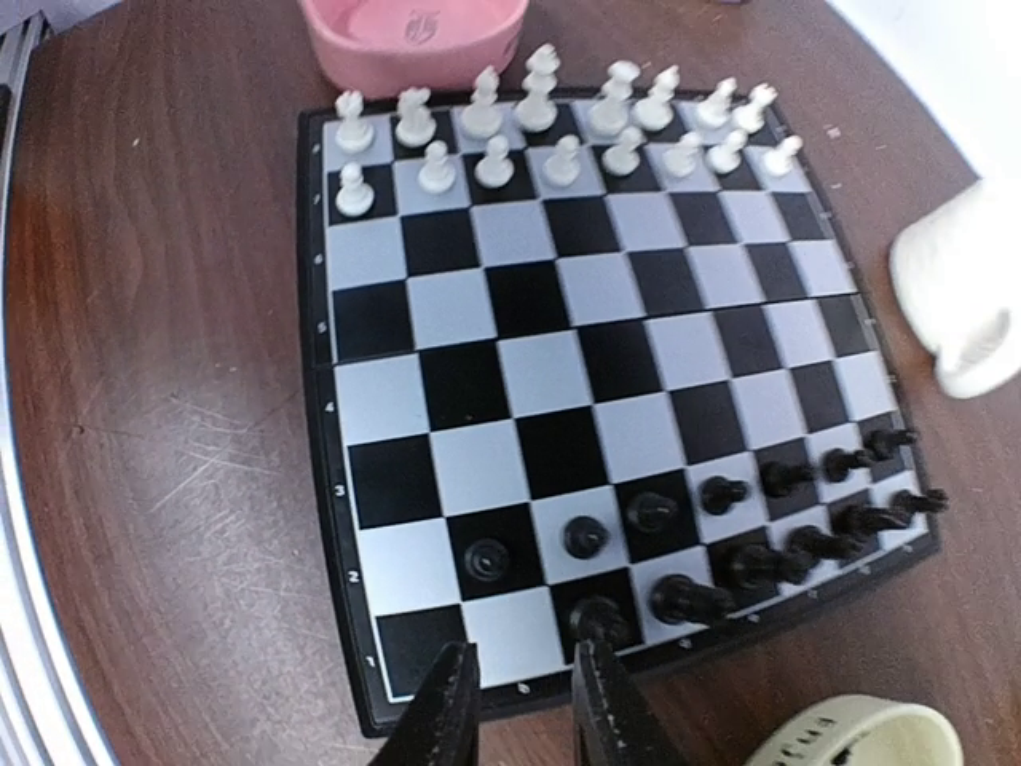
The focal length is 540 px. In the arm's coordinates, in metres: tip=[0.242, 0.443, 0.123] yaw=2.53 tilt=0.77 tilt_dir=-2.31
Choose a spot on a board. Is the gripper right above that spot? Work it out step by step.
Board: at (533, 351)
Going straight down, the gripper lands at: (493, 623)
Gap right in the image ~ 0.015 m
Gap up in the image ~ 0.102 m
Image right, in the arm's axes = (cos(yaw), sin(yaw)) = (cos(2.53), sin(2.53)) = (-0.819, 0.574)
Image up, in the arm's axes = (-sin(yaw), cos(yaw)) = (-0.574, -0.819)
Move = gap right * image right + gap up * image up = 0.015 * (-0.819, 0.574) + 0.102 * (-0.574, -0.819) = (-0.071, -0.075) m
Goal = tip + move = (0.242, 0.443) + (-0.071, -0.075) = (0.171, 0.368) m
Distance to move = sqrt((-0.071)**2 + (-0.075)**2) = 0.103 m
Lined up (within 0.02 m)? 0.103 >= 0.02, so no
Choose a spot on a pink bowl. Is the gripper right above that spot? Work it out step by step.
Pink bowl: at (441, 47)
Going straight down, the gripper lands at: (493, 623)
Gap right in the image ~ -0.031 m
Gap up in the image ~ 0.252 m
Image right, in the arm's axes = (cos(yaw), sin(yaw)) = (cos(2.53), sin(2.53)) = (-0.819, 0.574)
Image up, in the arm's axes = (-sin(yaw), cos(yaw)) = (-0.574, -0.819)
Move = gap right * image right + gap up * image up = -0.031 * (-0.819, 0.574) + 0.252 * (-0.574, -0.819) = (-0.119, -0.224) m
Goal = tip + move = (0.242, 0.443) + (-0.119, -0.224) = (0.123, 0.219) m
Distance to move = sqrt((-0.119)**2 + (-0.224)**2) = 0.254 m
Lined up (within 0.02 m)? 0.254 >= 0.02, so no
